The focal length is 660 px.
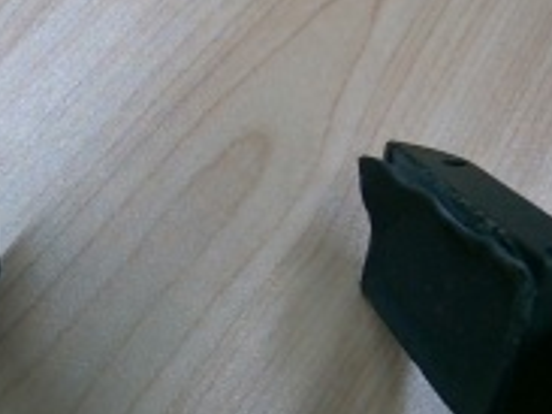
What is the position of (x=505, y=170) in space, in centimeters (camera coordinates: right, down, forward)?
(3.9, -0.6, 12.5)

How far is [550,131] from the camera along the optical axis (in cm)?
13.0

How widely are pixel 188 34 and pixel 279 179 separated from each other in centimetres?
3.5

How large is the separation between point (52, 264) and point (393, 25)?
0.081 m

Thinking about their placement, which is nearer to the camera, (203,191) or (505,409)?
(505,409)

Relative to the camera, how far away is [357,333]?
4.19 inches

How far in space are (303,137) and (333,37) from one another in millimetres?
24

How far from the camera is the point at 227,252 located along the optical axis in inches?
4.25

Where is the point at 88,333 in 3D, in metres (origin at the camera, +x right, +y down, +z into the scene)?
(-0.029, 0.020, 0.098)

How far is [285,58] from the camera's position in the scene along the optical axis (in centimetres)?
12.7

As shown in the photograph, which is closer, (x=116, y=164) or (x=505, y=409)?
(x=505, y=409)

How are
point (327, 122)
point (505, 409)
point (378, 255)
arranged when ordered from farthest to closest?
point (327, 122), point (378, 255), point (505, 409)

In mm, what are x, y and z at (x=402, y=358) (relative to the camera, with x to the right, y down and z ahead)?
(19, 23, 106)

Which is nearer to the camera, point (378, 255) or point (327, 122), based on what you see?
point (378, 255)

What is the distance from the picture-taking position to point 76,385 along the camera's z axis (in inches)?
3.71

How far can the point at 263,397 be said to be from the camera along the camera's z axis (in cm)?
9.9

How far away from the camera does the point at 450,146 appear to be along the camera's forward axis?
0.125 m

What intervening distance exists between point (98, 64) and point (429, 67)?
0.063 meters

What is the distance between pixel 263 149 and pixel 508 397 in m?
0.057

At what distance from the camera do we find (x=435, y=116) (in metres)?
0.127

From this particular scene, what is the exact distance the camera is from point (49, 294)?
0.099 m

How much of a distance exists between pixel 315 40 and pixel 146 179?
4.4 cm

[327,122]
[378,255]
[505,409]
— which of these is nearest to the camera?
[505,409]
